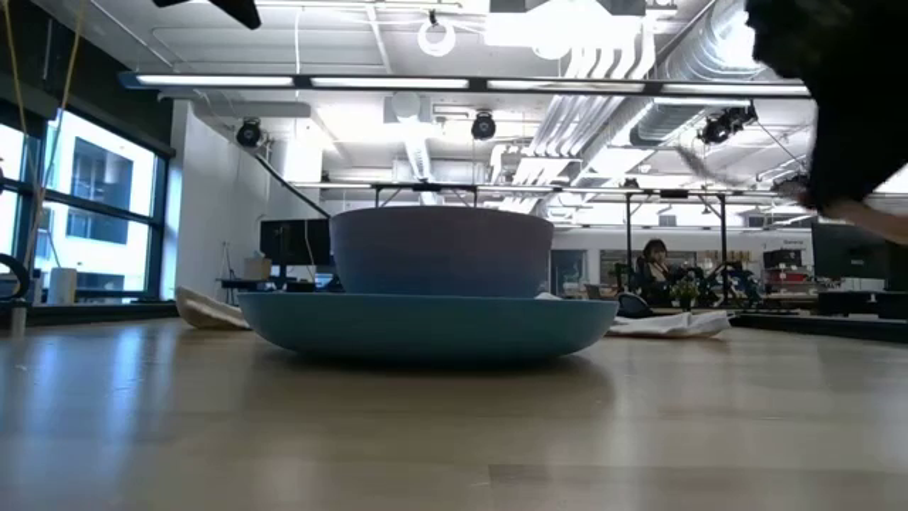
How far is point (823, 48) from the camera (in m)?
0.283
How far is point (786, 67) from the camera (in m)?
0.308
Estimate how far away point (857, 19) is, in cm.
21.8
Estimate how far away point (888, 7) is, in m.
0.187
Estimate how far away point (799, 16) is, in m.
0.270
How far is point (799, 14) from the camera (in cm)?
26.9
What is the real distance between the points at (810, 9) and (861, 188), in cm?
10.6
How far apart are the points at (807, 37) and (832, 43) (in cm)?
1.5
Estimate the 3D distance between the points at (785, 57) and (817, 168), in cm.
9.1
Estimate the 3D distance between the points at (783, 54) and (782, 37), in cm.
2.1
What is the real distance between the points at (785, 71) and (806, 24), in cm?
5.0
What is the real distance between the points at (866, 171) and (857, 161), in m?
0.008
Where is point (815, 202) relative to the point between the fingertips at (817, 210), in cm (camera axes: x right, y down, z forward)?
-0.4, -0.4, -0.3
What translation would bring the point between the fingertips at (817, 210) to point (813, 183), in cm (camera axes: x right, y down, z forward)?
-0.5, -1.5, -0.3
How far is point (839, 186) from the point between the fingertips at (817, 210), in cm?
1.9
